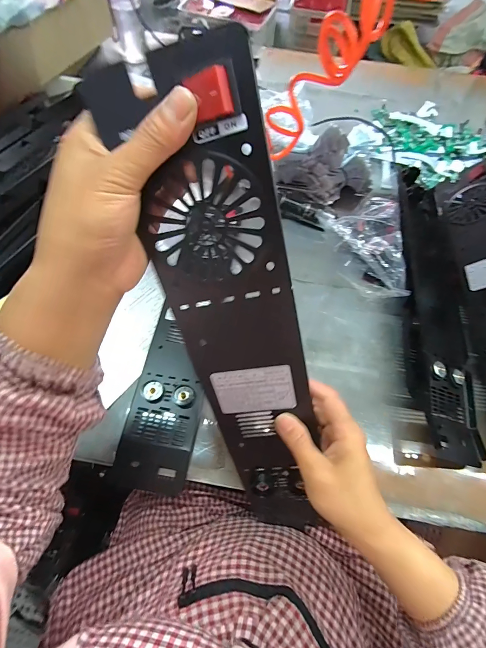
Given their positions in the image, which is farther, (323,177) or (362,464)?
(323,177)

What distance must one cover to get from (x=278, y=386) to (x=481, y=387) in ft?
1.259

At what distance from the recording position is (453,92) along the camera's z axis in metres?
0.912

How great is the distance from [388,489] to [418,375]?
0.162 meters

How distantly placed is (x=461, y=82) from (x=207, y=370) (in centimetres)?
120.3

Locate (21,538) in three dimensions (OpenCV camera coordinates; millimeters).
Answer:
(-165, 160, 223)

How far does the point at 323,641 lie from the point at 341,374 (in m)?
0.307

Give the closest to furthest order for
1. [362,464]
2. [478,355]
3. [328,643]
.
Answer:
1. [362,464]
2. [328,643]
3. [478,355]

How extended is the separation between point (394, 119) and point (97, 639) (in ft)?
3.578

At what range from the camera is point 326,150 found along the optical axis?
0.627 metres

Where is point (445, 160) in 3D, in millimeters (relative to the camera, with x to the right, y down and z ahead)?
(468, -378, 716)

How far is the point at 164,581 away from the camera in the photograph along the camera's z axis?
0.351 m

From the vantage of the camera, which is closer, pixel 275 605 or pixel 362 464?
pixel 362 464

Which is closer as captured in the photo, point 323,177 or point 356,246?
point 356,246

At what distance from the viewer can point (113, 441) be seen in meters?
0.413

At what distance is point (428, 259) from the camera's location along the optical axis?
57.6 centimetres

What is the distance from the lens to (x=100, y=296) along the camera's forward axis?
194 millimetres

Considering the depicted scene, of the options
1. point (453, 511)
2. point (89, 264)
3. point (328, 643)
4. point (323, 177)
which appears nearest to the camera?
point (89, 264)

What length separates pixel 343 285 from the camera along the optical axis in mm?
562

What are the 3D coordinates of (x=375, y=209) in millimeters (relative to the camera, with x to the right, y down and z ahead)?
(247, -213, 574)

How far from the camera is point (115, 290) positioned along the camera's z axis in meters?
0.200

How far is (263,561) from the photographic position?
1.147 ft

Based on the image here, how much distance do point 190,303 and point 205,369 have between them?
0.209ft
